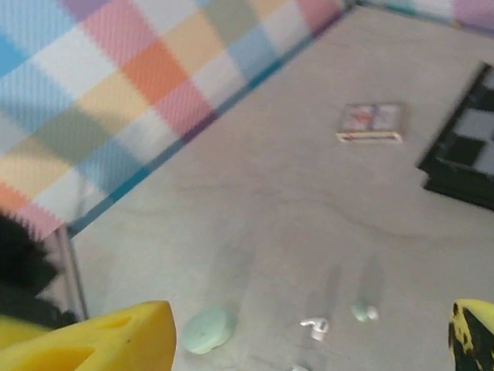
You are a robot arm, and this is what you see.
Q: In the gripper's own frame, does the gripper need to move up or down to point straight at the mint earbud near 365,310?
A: down
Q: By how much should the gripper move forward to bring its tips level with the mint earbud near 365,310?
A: 22.6 cm
